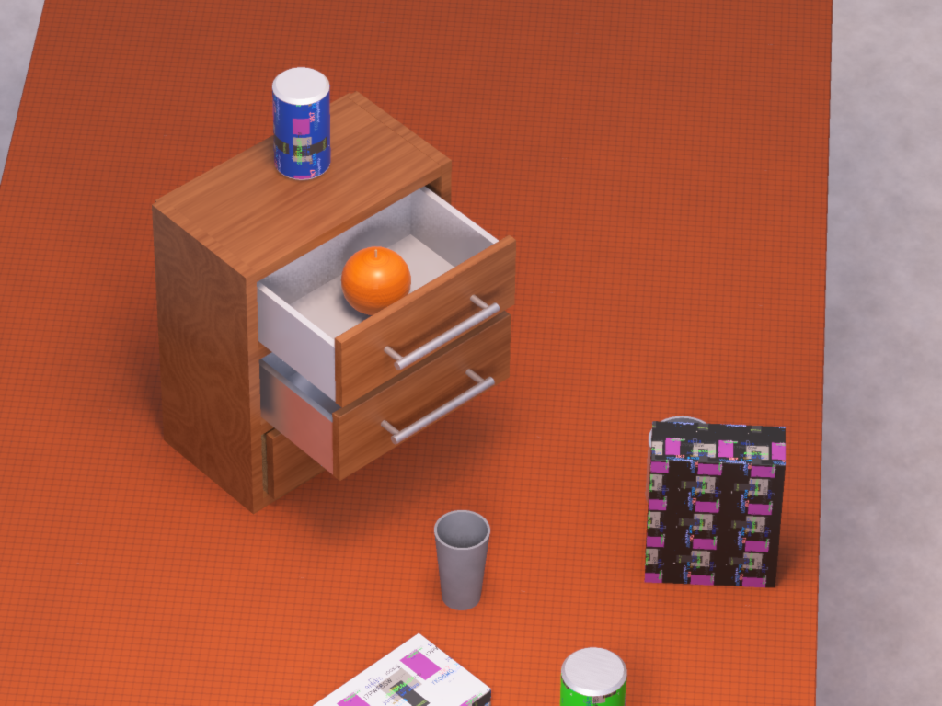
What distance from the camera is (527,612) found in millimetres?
5049

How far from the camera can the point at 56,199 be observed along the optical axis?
5582 millimetres

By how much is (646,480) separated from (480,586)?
271 mm

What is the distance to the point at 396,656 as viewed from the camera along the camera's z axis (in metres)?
4.946

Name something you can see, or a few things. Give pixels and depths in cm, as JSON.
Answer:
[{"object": "box", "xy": [715, 504], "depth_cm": 499.3}]

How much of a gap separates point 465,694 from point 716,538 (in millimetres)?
363

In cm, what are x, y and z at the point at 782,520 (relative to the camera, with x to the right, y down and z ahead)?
(37.3, 20.1, 516.6)

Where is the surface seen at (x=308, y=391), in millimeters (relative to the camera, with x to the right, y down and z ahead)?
(-193, 45, 5118)

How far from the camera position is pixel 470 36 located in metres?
5.838

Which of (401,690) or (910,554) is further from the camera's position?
(910,554)

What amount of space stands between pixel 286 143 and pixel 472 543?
51.5cm

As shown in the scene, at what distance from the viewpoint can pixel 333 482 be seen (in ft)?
17.077

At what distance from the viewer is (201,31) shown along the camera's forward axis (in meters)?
5.839

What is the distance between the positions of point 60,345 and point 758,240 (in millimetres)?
907

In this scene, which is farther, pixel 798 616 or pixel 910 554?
pixel 910 554

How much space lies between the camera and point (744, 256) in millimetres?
5516

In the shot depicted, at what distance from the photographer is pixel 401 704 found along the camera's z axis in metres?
4.892

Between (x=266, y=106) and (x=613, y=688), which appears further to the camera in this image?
(x=266, y=106)
